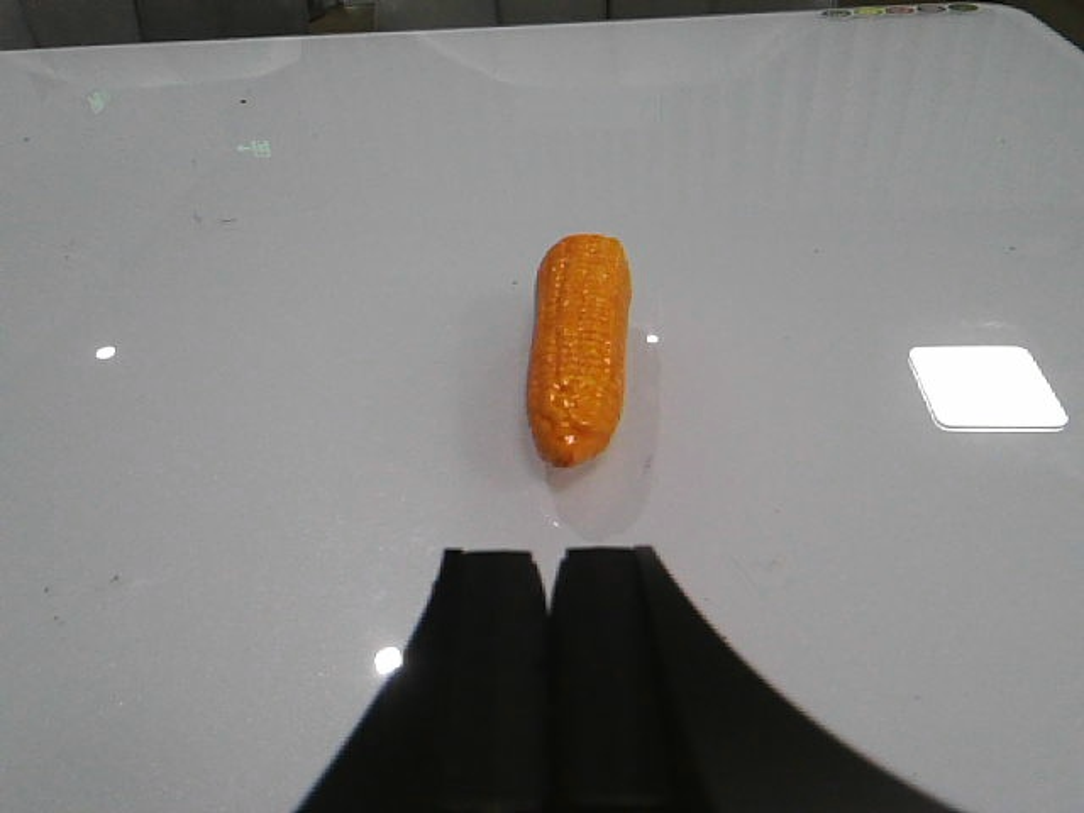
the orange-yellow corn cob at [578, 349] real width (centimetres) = 3.9
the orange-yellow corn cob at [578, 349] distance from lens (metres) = 0.327
